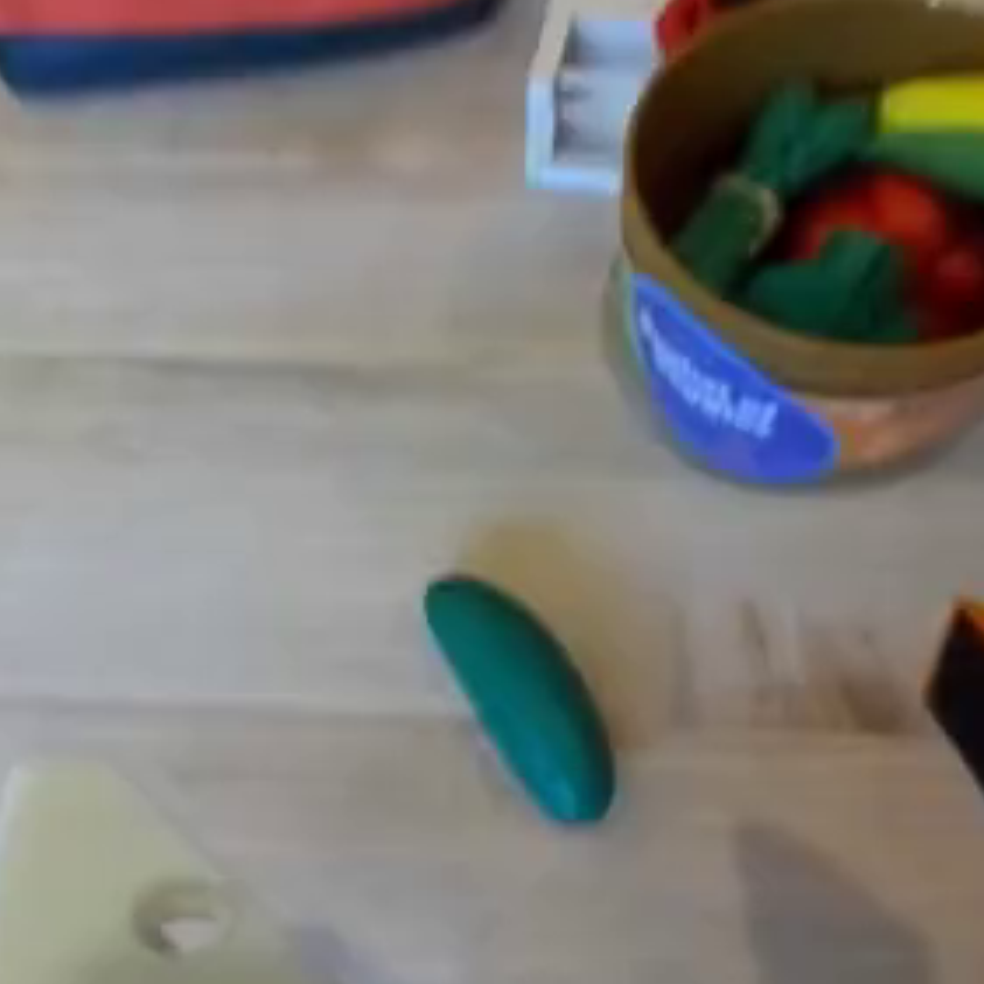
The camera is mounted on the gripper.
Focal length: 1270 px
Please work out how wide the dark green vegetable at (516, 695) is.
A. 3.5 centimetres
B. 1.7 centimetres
A. 3.5 centimetres
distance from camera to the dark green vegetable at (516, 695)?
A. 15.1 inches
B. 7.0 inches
A. 15.1 inches
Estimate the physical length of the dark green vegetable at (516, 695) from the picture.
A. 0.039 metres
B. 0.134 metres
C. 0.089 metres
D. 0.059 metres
C. 0.089 metres
